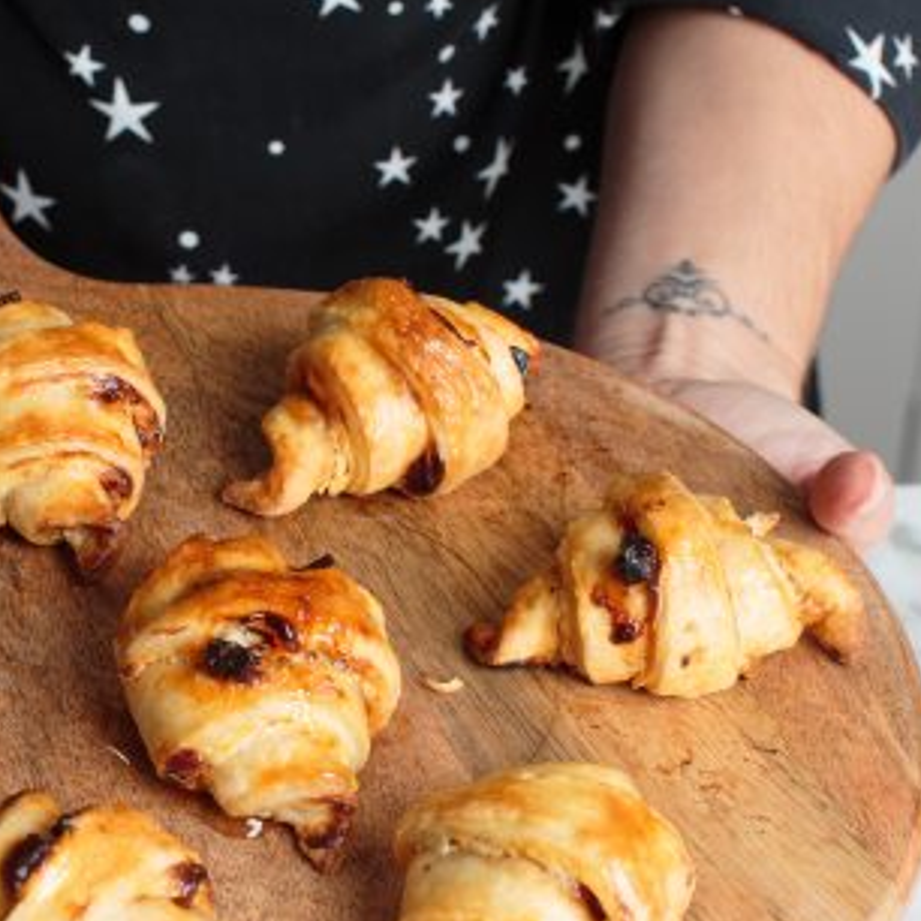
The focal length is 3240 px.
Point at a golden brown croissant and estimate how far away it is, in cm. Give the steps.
Location: (672, 594)
Opposite edges: (468, 633), (853, 585)
Apparent size = √((853 - 468)² + (633 - 585)²) = 388 px
True size ≈ 9.7 cm
Depth = focal length · true size / apparent size = 3240 · 9.7 / 388 = 81.0 cm
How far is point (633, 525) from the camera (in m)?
0.813
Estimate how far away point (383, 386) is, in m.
0.854
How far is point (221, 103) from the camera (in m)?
1.036
